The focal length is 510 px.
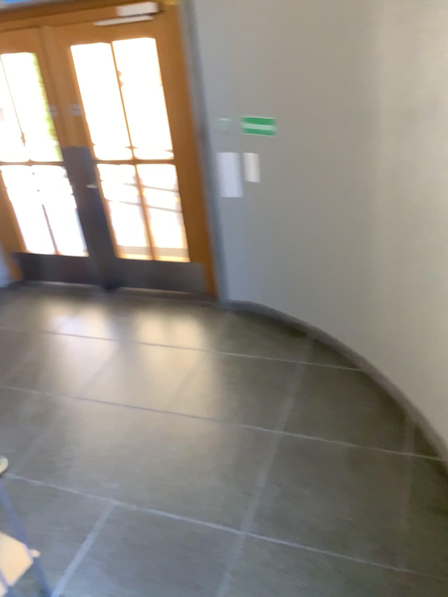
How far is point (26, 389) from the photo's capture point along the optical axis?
11.9 feet

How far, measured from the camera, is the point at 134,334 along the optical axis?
4123 millimetres

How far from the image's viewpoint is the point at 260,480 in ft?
9.00

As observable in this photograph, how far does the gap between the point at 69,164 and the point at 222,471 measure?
290cm

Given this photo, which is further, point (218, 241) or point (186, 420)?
point (218, 241)

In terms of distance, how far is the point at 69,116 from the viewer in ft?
13.5

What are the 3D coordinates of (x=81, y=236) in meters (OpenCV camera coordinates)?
(-1.31, -0.57, 4.71)

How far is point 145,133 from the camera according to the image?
400cm

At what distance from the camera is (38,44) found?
3.89 m

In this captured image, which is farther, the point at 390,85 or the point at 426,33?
the point at 390,85

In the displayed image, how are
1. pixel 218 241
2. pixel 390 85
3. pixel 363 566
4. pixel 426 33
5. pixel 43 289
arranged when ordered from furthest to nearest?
pixel 43 289 → pixel 218 241 → pixel 390 85 → pixel 363 566 → pixel 426 33

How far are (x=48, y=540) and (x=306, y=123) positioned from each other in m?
2.70

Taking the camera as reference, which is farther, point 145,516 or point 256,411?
point 256,411

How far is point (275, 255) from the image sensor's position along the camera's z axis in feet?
12.6

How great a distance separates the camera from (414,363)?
111 inches

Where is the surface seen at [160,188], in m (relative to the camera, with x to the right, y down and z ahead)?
(-0.52, -0.90, 4.21)

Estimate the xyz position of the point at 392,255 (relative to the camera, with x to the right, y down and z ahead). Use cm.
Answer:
(92, -23, 279)

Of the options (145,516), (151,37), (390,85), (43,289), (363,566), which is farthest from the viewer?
(43,289)

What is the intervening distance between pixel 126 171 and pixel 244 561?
3.07 meters

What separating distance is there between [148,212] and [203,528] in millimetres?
2661

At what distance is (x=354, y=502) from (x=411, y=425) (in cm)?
65

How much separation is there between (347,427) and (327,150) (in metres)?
1.63

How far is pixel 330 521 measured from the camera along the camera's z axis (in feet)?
8.16
